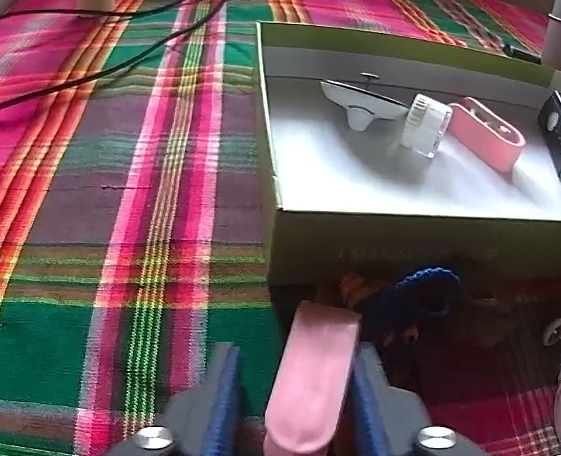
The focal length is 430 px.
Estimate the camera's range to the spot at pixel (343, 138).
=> 20.6 centimetres
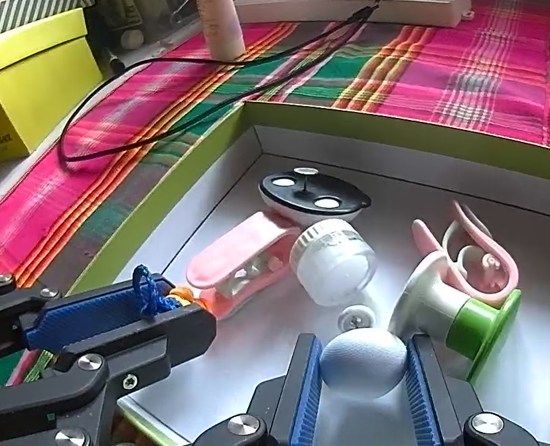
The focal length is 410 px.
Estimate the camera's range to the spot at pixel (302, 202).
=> 15.9 centimetres
